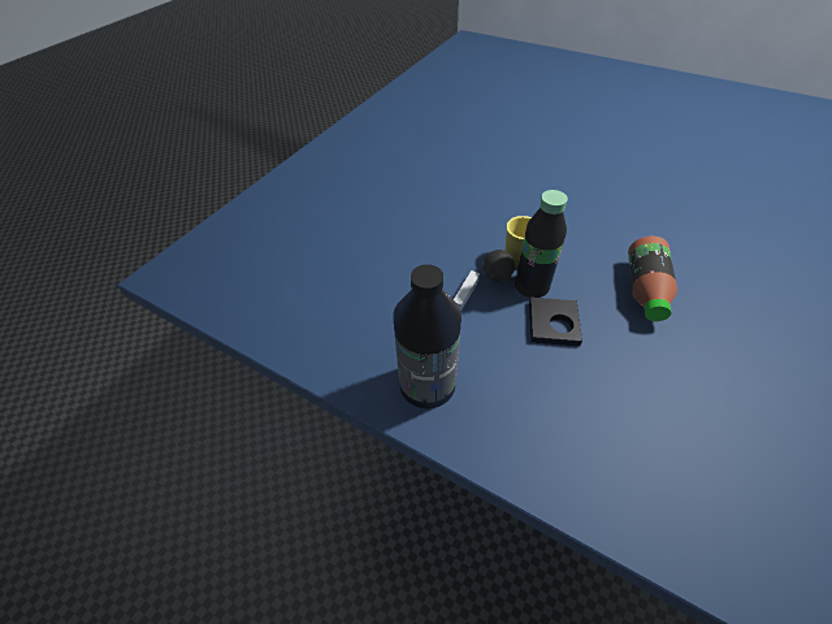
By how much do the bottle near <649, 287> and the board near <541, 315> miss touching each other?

7.5 cm

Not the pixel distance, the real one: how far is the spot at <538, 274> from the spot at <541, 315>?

5.4 cm

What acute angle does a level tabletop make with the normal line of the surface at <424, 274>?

90 degrees

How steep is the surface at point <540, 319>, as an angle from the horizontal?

0 degrees

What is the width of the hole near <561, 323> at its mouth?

3.1 cm

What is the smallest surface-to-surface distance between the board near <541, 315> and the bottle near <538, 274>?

0.9 cm

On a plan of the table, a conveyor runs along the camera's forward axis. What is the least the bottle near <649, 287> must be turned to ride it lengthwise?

14 degrees

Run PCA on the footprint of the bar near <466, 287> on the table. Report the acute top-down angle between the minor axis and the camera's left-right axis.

29 degrees

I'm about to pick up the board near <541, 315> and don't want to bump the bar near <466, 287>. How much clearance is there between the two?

7.9 cm

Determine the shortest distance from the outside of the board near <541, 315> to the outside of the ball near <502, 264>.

4.2 cm

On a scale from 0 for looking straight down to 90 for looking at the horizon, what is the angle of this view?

40 degrees

